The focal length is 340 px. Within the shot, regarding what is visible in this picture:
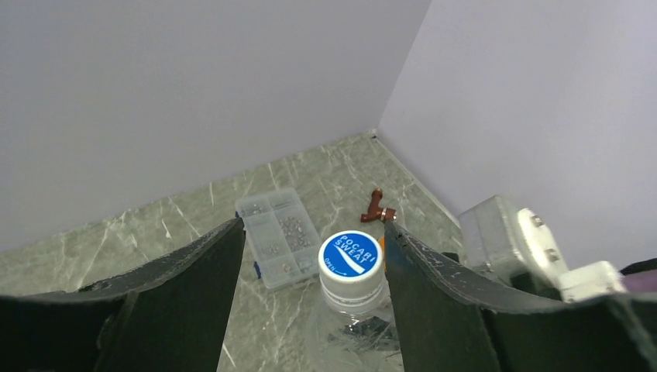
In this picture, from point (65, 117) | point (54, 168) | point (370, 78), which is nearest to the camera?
point (65, 117)

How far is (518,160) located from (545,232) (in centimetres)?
64.8

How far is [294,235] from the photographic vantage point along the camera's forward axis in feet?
2.237

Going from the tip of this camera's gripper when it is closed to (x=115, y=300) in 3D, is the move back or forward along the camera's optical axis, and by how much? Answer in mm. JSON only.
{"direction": "back", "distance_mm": 89}

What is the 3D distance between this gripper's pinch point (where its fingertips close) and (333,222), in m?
0.616

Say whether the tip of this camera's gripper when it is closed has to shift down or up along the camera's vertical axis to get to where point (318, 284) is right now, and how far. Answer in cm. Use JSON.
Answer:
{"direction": "down", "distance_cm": 17.1}

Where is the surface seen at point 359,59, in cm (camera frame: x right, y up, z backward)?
(7.4, 29.4, -76.2)

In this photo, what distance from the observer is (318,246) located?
0.675 metres

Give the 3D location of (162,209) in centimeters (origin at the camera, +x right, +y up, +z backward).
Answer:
(-34.0, -4.4, -68.5)

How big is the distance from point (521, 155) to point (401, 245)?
2.381 ft

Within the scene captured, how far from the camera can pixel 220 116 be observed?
64.3 centimetres

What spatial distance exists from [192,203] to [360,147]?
1.554ft

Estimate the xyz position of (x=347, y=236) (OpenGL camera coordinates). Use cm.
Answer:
(0.9, -2.3, -15.8)

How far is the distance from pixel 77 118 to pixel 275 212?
374 mm

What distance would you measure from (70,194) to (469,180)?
33.12 inches

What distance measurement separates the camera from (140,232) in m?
0.643

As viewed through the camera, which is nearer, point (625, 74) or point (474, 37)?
point (625, 74)

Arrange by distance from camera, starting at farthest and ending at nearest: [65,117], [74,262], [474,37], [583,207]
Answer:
[474,37], [583,207], [74,262], [65,117]

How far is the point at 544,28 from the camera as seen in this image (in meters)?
0.607

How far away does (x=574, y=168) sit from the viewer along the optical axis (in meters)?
0.644

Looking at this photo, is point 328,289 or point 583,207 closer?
point 328,289

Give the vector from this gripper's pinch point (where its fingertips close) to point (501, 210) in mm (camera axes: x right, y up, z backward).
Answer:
(86, 7, -4)

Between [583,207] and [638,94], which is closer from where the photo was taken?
[638,94]

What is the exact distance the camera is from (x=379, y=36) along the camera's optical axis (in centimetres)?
74.2

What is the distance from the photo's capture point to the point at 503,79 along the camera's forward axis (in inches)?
27.23

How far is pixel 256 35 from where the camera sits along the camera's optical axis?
56.3 centimetres

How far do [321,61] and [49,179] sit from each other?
529mm
